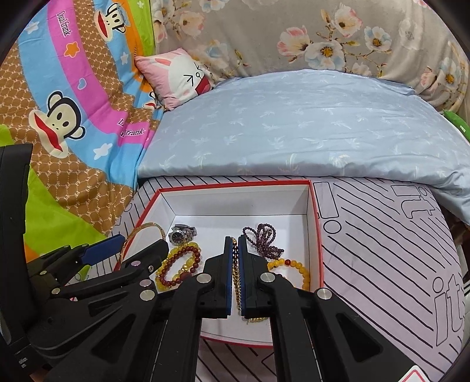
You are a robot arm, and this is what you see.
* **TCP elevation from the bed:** 3.9 inches
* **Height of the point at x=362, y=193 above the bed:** 0.0 inches
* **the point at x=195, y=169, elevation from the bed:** 0.9 inches
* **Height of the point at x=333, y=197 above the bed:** 0.0 inches
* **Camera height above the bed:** 8.4 inches
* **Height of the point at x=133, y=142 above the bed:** 2.9 inches
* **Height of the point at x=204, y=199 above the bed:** 1.4 inches
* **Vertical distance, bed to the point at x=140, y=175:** 0.8 inches
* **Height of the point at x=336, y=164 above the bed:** 1.1 inches
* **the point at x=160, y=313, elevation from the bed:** 5.7 inches
